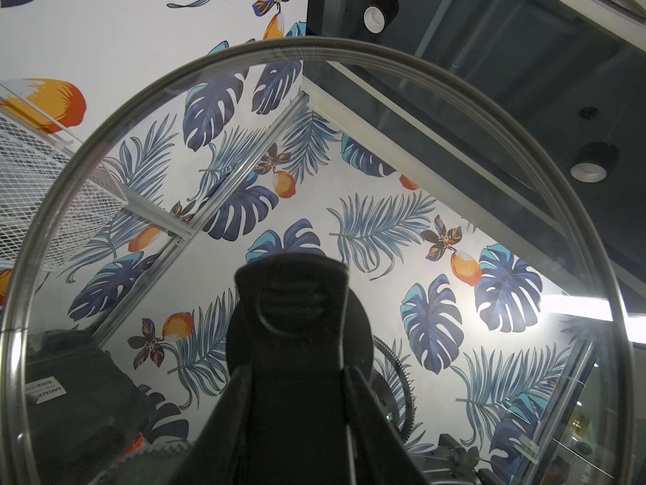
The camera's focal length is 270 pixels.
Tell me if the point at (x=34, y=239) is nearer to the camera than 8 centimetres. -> No.
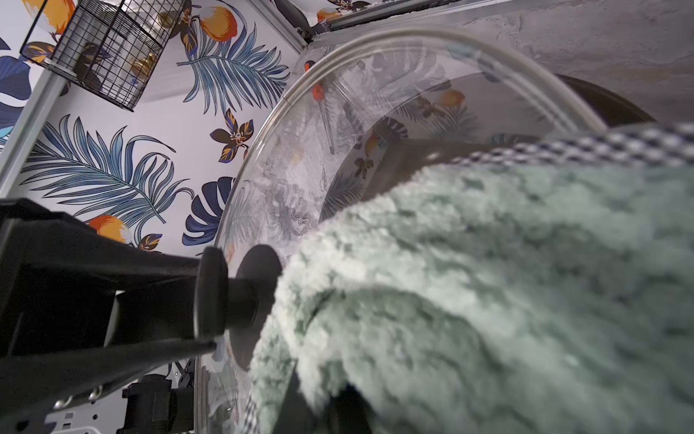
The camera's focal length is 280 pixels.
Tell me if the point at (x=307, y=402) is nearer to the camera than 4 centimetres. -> No.
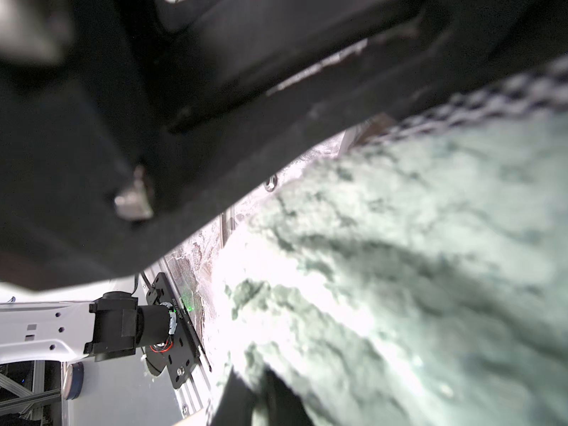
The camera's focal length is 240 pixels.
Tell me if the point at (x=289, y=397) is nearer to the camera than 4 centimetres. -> No.
